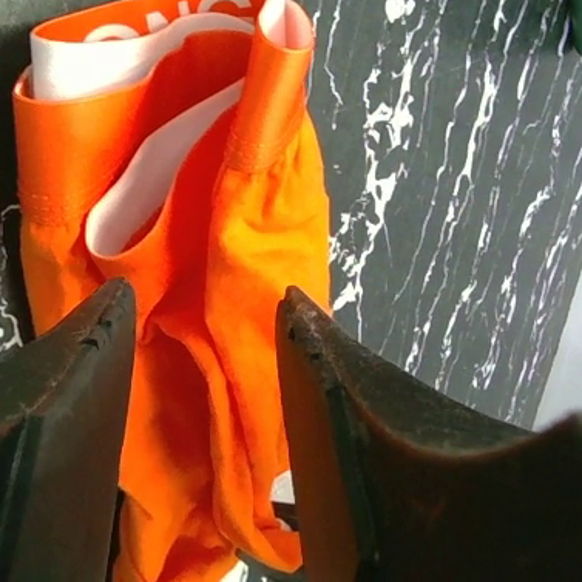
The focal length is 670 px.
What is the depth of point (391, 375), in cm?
9.3
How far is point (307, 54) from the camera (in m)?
0.144
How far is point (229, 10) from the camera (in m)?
0.158
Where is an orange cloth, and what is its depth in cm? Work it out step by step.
Pixel: (189, 196)
Edges: (27, 292), (327, 269)
Size in pixels = √((327 - 27)² + (292 - 269)²) = 301 px
Physical size ≈ 7.9 cm
Distance from the camera = focal length · physical size / size in pixels = 670 · 7.9 / 301 = 17.6 cm
